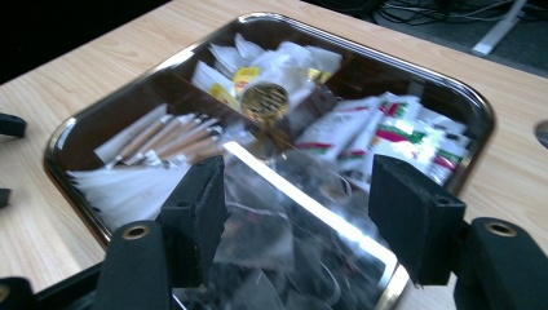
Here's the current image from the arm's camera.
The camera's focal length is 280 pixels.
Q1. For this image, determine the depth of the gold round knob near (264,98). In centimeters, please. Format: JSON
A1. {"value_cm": 18.8}

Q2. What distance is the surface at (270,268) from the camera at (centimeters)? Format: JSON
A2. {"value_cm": 15.3}

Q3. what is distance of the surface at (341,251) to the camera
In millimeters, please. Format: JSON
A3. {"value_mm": 161}

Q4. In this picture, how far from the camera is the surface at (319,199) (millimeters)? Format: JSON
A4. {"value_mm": 174}

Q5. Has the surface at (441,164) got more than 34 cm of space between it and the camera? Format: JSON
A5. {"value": false}

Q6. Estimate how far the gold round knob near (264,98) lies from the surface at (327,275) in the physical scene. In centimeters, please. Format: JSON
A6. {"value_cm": 11.5}

